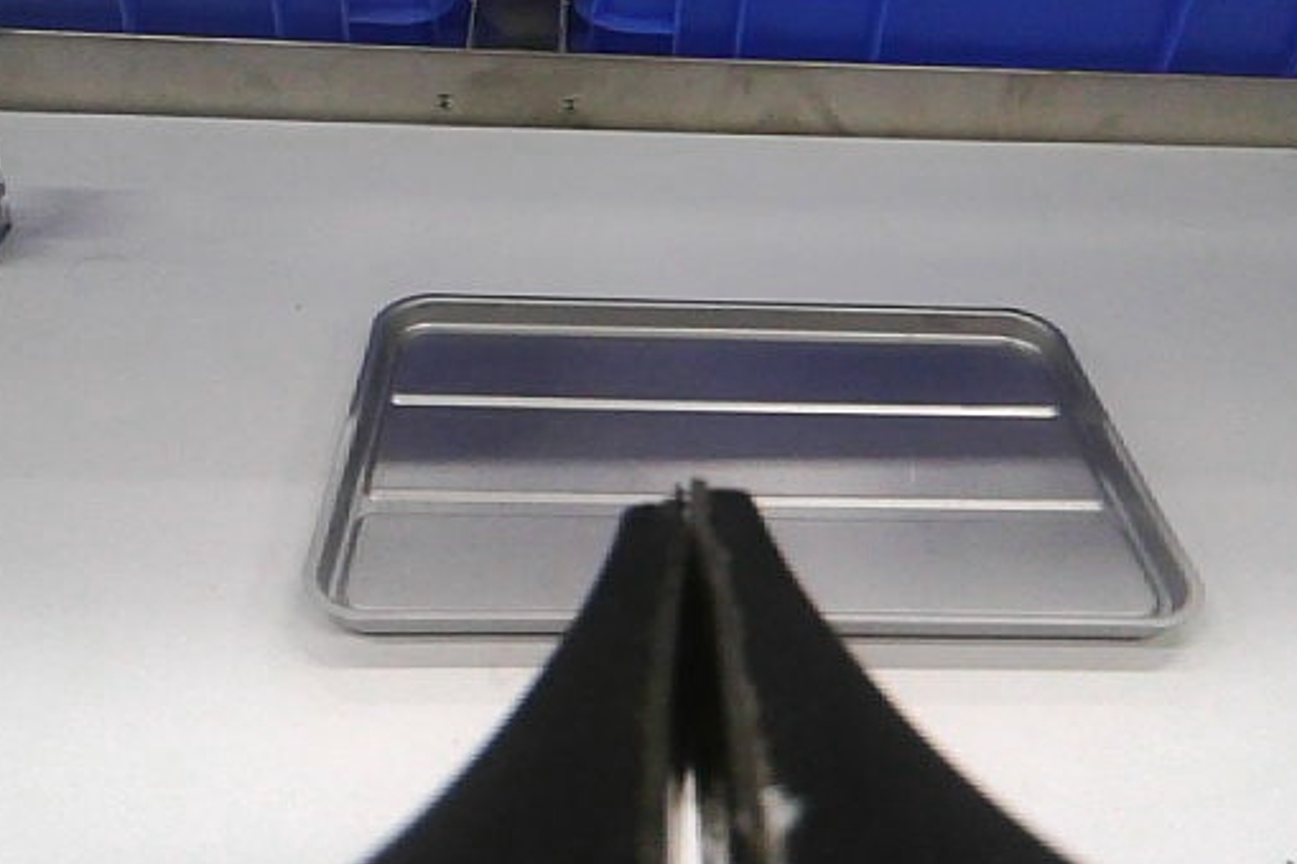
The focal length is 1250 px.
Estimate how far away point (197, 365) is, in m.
0.41
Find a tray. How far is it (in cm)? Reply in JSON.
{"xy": [933, 462], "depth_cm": 38.9}
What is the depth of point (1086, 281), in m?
0.49
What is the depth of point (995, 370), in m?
0.43
